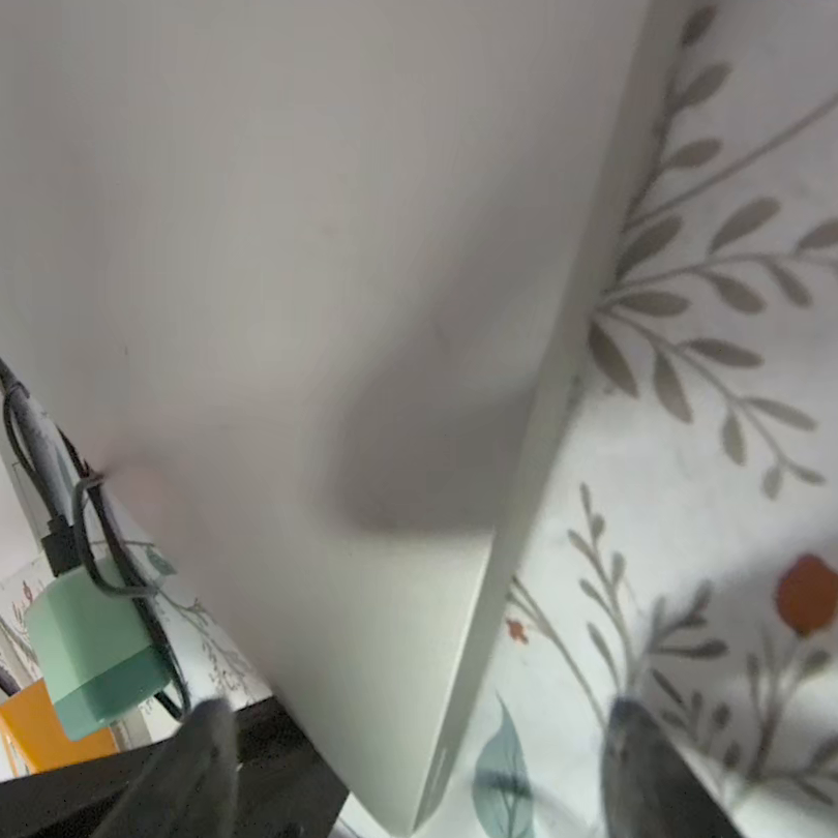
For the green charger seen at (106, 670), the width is 3.9 centimeters.
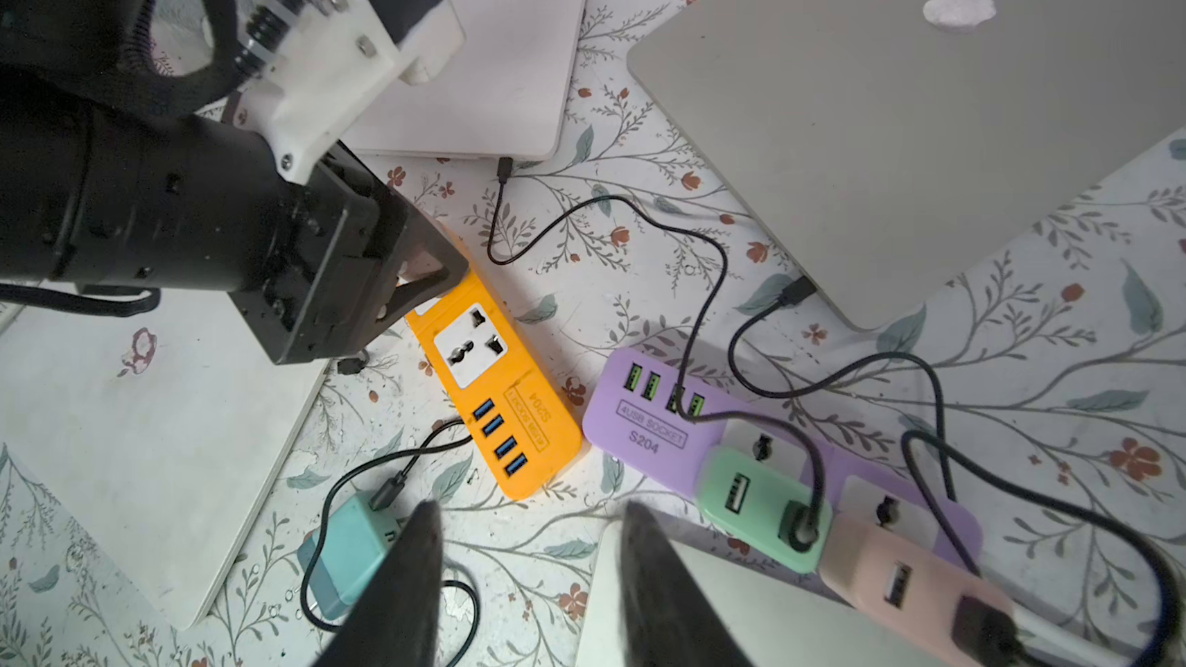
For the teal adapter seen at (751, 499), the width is 2.6 centimeters.
